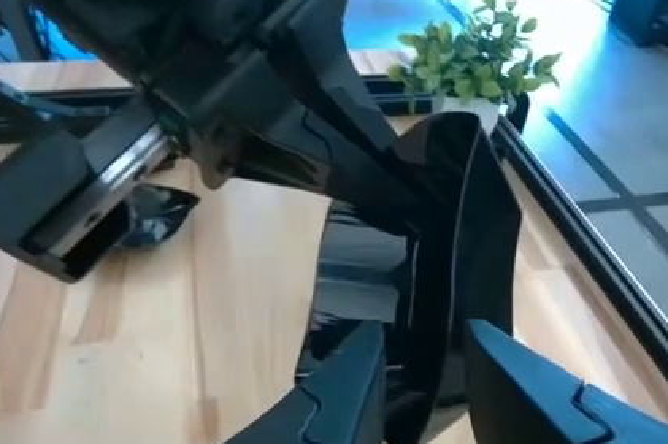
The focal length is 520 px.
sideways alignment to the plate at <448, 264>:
0.6cm right
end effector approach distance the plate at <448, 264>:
3.9cm
